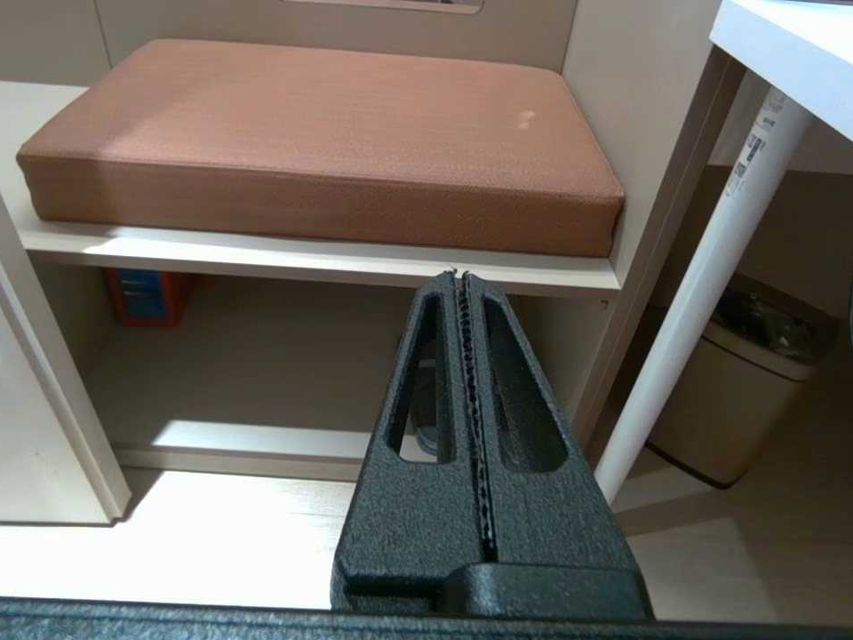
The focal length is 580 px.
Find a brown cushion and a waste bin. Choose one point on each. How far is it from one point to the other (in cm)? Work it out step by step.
Brown cushion: pixel (247, 139), depth ≈ 66.6 cm
Waste bin: pixel (761, 349), depth ≈ 78.1 cm
Gap across the image ≈ 71.6 cm
Depth gap = 78.1 - 66.6 = 11.5 cm
Distance = sqrt(gap across the image^2 + depth gap^2) = sqrt(71.6^2 + 11.5^2) = 72.5 cm
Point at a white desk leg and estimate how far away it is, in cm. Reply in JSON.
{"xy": [785, 118], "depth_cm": 43.9}
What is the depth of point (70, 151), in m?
0.63
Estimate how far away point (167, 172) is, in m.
0.63
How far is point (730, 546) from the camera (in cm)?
87.2
